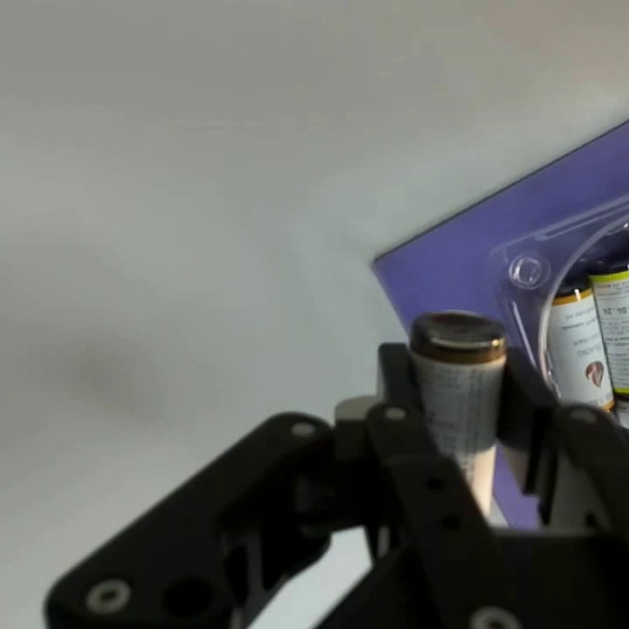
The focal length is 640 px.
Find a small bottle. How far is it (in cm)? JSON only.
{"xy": [577, 359], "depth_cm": 28.2}
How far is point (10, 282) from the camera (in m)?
0.30
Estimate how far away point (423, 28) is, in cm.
27.7
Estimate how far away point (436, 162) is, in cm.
28.9
